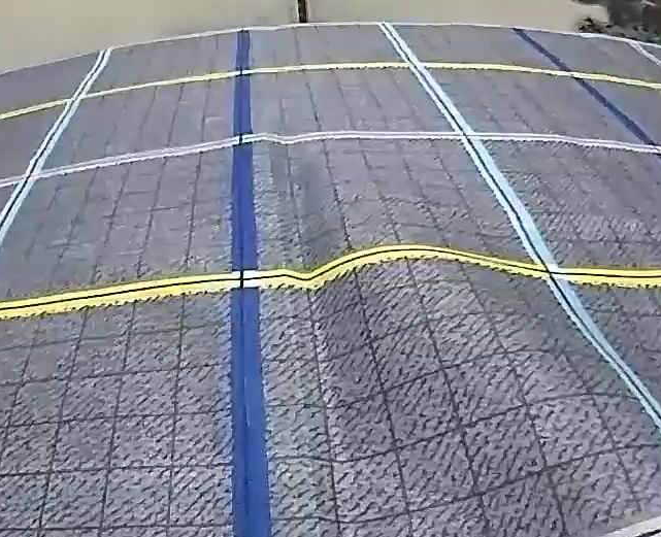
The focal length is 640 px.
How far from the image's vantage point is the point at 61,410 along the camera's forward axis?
0.518 feet

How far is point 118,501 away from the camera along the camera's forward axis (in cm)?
13.4

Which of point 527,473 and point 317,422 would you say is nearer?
point 527,473

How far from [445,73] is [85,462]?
30.5 centimetres

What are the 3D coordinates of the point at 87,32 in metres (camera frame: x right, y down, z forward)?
(-0.291, -0.320, 0.739)

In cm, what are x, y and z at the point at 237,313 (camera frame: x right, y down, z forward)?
(-2.7, 1.3, 18.7)

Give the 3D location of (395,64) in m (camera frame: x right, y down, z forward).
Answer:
(0.042, -0.127, 0.377)

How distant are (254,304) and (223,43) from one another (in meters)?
0.301

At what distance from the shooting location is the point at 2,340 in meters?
0.183

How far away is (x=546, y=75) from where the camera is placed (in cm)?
37.1

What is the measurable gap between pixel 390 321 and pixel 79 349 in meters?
0.091

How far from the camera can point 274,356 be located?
17.1 cm

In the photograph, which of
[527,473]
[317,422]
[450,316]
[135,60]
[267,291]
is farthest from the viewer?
[135,60]

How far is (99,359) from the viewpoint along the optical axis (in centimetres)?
17.3

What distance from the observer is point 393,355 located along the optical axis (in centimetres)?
16.4

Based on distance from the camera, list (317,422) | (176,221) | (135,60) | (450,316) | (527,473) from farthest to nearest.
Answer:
(135,60), (176,221), (450,316), (317,422), (527,473)

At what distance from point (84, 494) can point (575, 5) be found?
747mm

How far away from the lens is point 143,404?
0.158 metres

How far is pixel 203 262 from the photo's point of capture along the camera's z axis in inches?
8.26

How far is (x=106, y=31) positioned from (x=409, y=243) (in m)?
0.681

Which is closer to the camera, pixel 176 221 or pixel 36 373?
pixel 36 373

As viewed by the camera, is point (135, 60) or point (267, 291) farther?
point (135, 60)

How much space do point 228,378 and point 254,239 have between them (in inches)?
2.67
